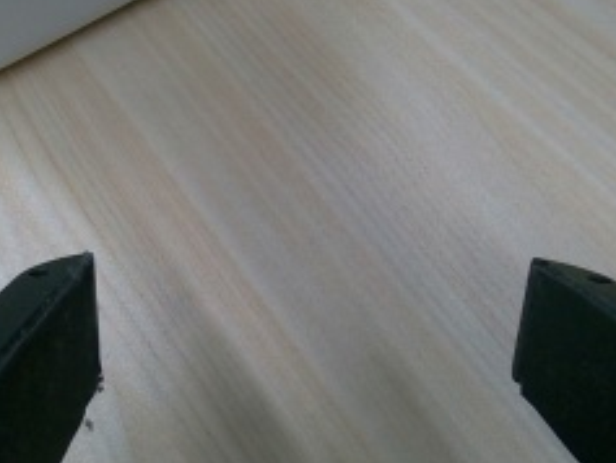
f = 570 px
Query: The point at (565, 224) — depth in centimetres?
Result: 14.9 centimetres from the camera.
Query: The point at (118, 453) — depth in centimetres?
Result: 12.5 centimetres from the camera.
Query: The point at (365, 388) — depth in centimetres?
Result: 13.3 centimetres from the camera.
